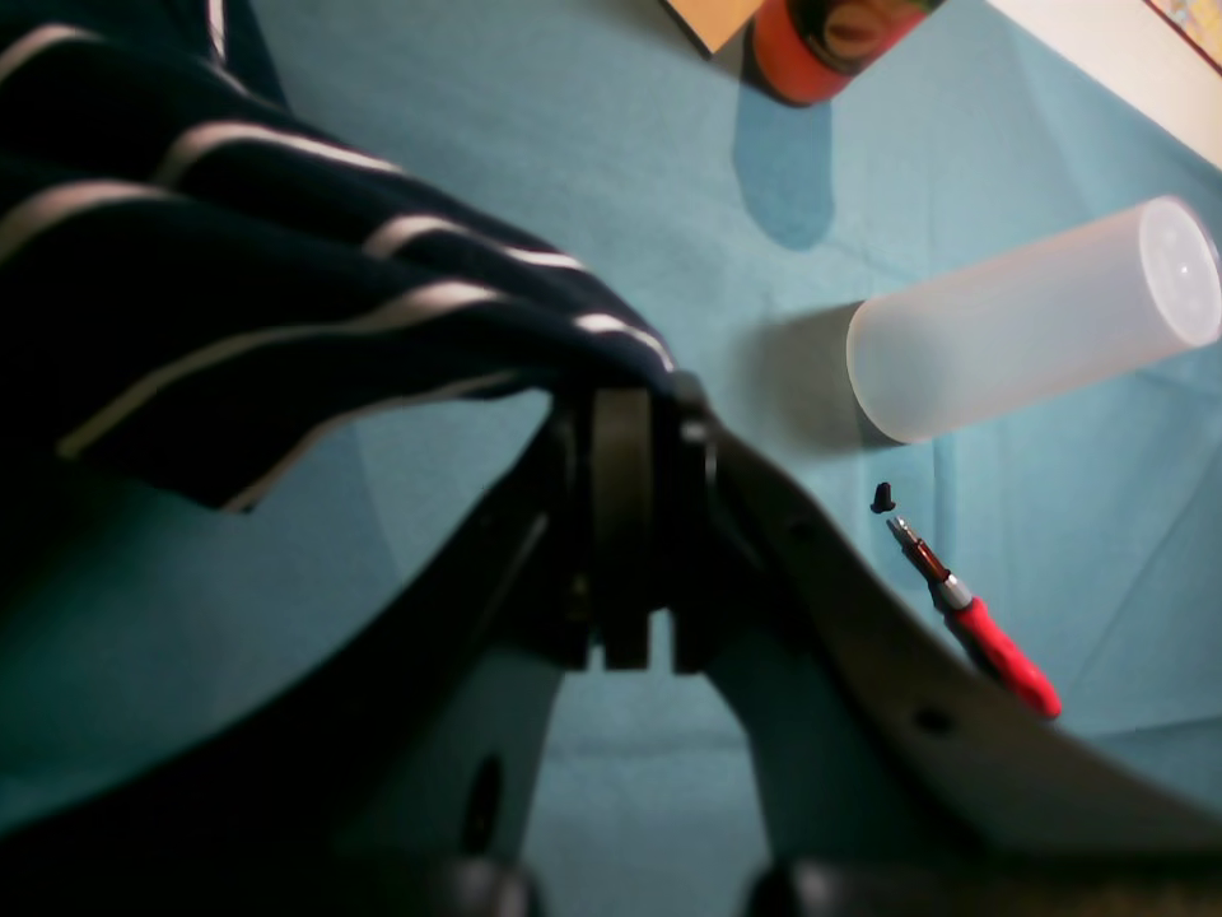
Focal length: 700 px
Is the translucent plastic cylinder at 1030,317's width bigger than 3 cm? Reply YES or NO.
YES.

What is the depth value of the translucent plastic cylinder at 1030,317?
28.5 cm.

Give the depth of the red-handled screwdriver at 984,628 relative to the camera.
37.0 cm.

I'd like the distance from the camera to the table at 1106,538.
47.1 cm.

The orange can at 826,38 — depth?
32.7 cm.

